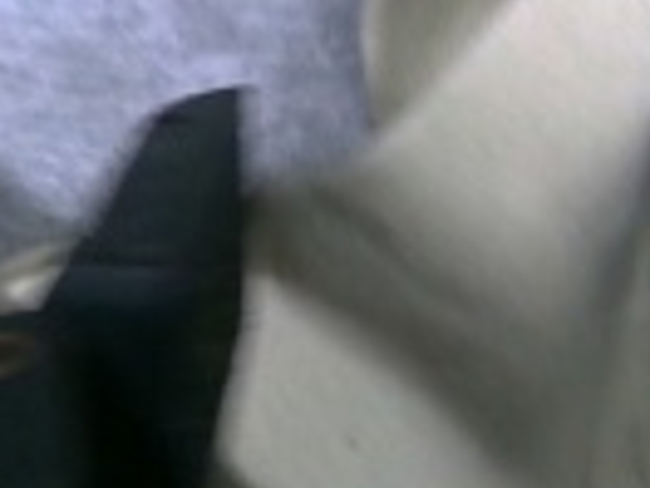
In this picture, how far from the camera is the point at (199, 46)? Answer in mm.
About 122 mm.
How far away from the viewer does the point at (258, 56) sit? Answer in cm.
About 12.3 cm.
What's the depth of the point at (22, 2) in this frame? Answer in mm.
About 120 mm.
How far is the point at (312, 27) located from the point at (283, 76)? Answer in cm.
About 0.7 cm.
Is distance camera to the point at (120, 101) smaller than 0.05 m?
No.
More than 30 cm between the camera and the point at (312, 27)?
No.
